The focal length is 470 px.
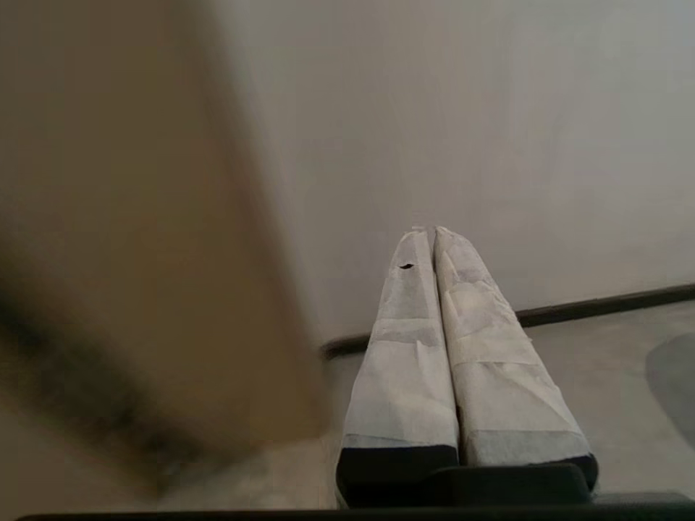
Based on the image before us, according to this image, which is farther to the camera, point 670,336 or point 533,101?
point 670,336

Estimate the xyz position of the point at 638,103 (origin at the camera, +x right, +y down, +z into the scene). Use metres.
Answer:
(0.383, -0.207, 0.588)

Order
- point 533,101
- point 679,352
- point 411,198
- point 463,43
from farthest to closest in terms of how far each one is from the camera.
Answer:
point 679,352 → point 411,198 → point 533,101 → point 463,43

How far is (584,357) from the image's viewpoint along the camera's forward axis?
0.818 meters

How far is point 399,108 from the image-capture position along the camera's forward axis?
563 mm

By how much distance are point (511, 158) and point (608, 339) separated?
0.457m

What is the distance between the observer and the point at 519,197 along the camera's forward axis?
65.0 cm

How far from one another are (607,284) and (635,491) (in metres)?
0.348

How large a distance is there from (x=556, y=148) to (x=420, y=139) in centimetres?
19.0

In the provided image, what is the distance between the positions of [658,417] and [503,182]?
19.07 inches

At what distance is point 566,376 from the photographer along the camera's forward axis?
79.8cm

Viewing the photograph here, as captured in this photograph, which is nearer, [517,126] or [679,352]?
[517,126]

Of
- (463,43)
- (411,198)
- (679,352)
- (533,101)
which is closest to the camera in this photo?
(463,43)

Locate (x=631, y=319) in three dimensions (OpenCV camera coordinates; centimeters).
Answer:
(54.7, 11.4, 85.7)

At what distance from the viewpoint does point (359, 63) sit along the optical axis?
0.530 meters

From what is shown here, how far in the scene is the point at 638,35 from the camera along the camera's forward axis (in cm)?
53.1

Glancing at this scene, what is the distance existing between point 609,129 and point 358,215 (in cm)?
36.4

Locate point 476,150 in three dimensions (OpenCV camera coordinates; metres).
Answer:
(0.166, -0.141, 0.597)

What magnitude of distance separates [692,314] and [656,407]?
232 mm

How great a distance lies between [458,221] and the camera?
688 mm

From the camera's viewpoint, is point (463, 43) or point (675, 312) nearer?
point (463, 43)

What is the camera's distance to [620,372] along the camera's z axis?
78.9 cm

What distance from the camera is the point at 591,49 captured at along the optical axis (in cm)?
53.0
